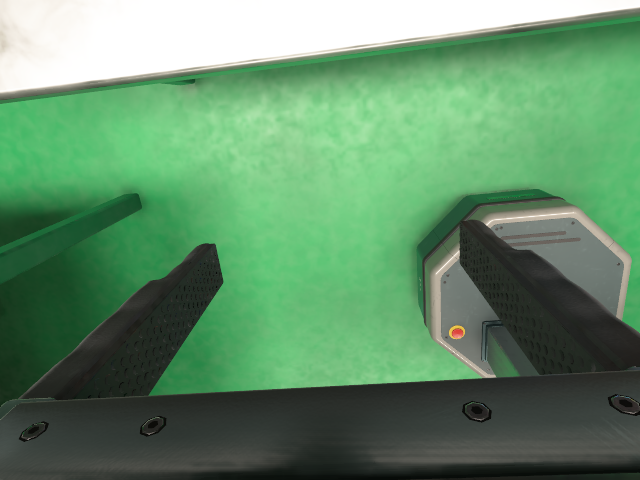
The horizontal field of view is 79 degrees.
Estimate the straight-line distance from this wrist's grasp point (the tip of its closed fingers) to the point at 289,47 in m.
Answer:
0.275

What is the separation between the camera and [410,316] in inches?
56.94

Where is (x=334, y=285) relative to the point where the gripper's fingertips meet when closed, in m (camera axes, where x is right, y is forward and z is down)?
(0.045, 1.213, 0.160)

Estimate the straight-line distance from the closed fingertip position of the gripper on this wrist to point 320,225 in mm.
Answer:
1139

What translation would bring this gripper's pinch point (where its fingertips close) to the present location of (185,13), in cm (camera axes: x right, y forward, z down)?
(-14.3, 17.8, -23.3)

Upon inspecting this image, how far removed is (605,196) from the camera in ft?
4.125

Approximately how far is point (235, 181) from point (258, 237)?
0.211m

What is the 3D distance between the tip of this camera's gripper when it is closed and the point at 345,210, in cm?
112.2

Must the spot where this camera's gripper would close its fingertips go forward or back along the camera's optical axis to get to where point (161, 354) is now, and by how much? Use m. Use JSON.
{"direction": "back", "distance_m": 0.064}

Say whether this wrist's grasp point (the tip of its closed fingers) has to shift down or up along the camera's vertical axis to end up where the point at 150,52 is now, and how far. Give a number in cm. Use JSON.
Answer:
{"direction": "up", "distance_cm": 20.1}

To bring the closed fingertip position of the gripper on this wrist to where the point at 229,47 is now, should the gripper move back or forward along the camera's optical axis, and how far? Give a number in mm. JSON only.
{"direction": "forward", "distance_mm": 186}

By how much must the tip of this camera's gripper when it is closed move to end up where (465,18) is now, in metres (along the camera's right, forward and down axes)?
(0.132, 0.166, -0.221)

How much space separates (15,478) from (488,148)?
1.344 meters

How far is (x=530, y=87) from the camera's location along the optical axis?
1161 mm

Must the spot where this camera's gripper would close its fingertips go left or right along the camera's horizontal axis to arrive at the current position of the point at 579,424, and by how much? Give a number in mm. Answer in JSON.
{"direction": "right", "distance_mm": 33}

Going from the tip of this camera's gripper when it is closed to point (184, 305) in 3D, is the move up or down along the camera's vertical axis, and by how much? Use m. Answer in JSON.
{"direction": "down", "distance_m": 0.021}

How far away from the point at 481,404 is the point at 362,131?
48.31 inches

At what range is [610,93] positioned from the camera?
1.154 metres

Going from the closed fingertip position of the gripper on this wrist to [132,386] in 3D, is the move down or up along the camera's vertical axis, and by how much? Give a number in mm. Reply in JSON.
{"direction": "down", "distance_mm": 40}

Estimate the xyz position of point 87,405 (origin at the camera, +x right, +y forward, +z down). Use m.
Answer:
(-0.048, 0.079, 0.034)
